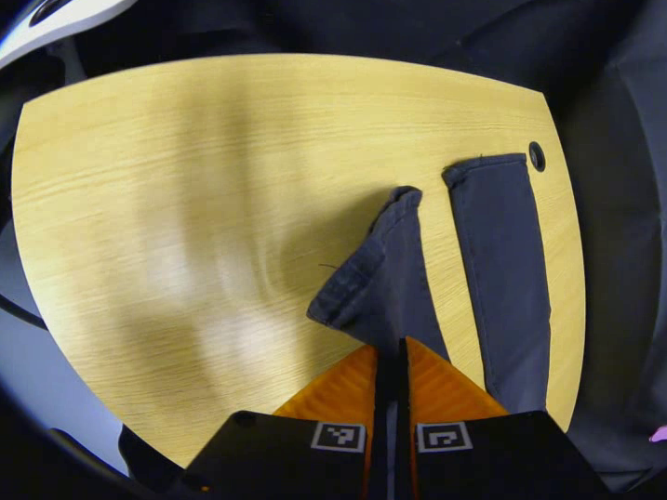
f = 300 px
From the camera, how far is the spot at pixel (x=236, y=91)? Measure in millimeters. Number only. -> 201
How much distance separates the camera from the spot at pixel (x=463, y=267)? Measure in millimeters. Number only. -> 300
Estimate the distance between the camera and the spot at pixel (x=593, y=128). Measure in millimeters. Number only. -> 342
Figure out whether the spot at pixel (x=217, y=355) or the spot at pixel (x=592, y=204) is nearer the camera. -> spot at pixel (x=217, y=355)
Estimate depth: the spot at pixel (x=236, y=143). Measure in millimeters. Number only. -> 206
